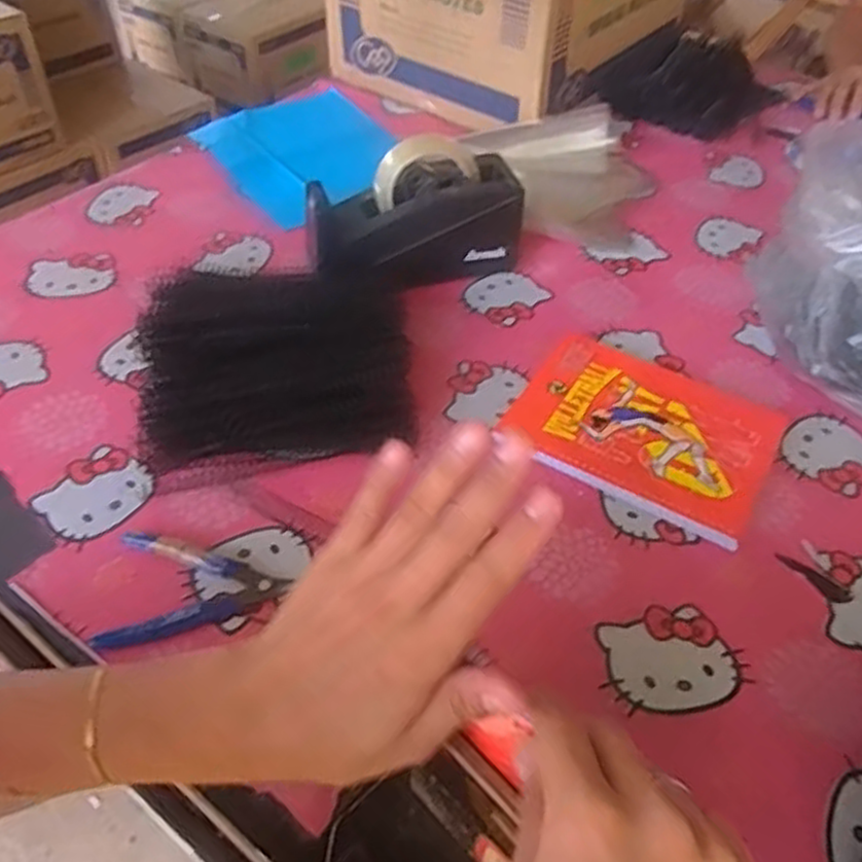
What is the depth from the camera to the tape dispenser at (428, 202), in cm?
72.0
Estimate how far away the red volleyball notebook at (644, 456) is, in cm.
61.5
